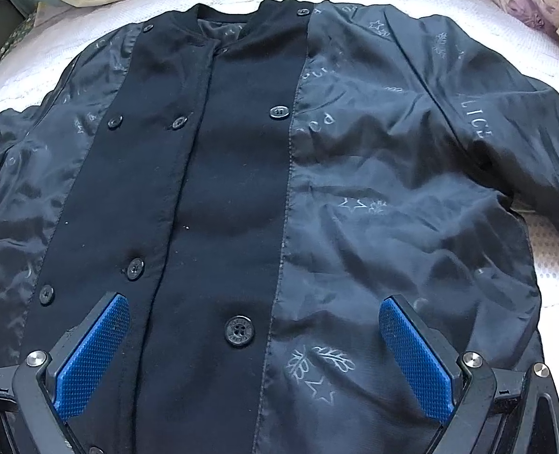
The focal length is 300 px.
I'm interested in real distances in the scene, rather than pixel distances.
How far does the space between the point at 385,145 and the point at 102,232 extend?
0.630 ft

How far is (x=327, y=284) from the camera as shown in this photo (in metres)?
0.137

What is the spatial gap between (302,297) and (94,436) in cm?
14.3

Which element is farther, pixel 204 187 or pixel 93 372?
pixel 204 187

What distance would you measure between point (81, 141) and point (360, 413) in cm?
28.7

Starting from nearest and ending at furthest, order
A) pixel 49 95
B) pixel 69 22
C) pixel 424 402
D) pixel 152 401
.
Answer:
1. pixel 424 402
2. pixel 152 401
3. pixel 49 95
4. pixel 69 22

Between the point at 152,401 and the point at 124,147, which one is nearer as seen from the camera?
the point at 152,401

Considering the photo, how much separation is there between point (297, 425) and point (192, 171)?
16.2 centimetres

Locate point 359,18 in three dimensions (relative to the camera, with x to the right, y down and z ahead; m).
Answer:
(0.081, -0.194, 0.221)

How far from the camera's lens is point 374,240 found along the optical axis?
142 mm

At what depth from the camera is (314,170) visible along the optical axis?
17.6 centimetres

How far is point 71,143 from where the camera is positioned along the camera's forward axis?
21.5 cm

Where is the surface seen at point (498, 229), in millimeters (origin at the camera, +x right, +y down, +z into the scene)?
(119, 3, 127)

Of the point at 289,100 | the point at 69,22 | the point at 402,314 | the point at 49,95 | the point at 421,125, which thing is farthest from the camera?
the point at 69,22

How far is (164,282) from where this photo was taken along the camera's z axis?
15.3cm

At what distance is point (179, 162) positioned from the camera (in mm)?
194

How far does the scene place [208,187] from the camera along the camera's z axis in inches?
7.15

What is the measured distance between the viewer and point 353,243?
14.4 centimetres

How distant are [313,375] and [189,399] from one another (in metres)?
0.060

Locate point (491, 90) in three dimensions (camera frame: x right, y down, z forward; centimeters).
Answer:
(15.9, -9.5, 15.8)

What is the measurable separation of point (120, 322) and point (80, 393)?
4.1 centimetres

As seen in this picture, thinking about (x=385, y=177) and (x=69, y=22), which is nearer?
(x=385, y=177)

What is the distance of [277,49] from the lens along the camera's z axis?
25.0 cm
